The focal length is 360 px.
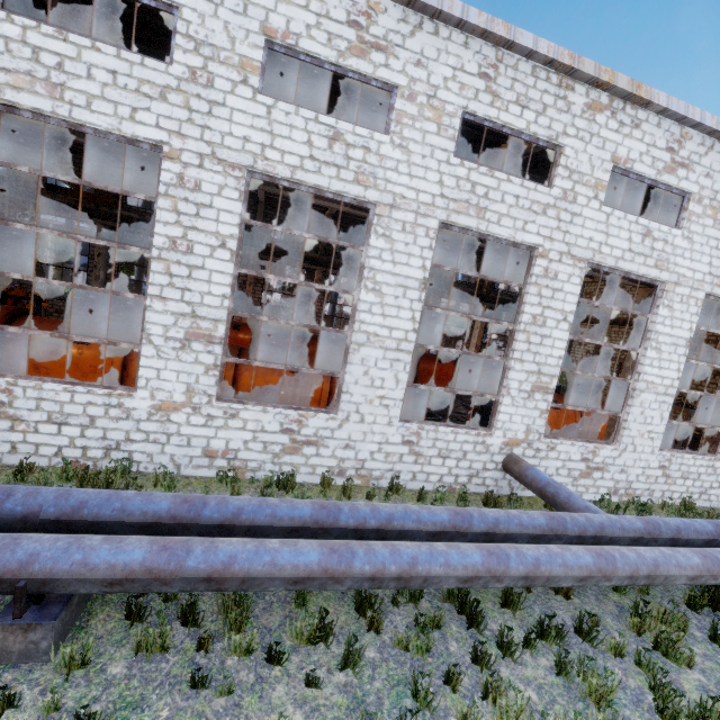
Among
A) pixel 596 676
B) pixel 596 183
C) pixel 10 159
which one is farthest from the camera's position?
pixel 10 159

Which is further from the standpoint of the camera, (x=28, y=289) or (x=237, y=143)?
(x=28, y=289)

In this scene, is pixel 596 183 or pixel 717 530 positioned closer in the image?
pixel 717 530

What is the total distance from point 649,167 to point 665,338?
491 centimetres

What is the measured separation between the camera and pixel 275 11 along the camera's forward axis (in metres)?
7.23

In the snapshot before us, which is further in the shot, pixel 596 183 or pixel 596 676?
pixel 596 183

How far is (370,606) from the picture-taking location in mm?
5250

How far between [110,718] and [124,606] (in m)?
1.59

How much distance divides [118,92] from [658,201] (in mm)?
19261

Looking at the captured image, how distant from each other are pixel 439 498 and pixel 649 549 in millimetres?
4195

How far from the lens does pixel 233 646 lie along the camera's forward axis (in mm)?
4387

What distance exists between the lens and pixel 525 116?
28.8 feet

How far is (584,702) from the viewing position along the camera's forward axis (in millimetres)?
4652

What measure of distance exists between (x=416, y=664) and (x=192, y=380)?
6.58 metres

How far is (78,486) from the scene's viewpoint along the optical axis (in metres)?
6.95

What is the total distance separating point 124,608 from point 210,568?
67.2 inches

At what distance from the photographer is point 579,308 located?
30984 mm

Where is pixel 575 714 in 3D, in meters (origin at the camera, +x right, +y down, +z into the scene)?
(2.43, 4.01, 4.06)

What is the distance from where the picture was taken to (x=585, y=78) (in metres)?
8.81

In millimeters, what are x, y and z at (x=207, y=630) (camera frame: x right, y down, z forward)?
(-1861, 3303, 4395)

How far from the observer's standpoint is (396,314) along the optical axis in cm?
885

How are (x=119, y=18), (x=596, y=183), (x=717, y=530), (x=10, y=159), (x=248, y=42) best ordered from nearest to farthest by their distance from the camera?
1. (x=248, y=42)
2. (x=717, y=530)
3. (x=596, y=183)
4. (x=119, y=18)
5. (x=10, y=159)

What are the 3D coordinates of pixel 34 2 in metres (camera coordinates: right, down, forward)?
(-8.98, -9.84, 9.92)
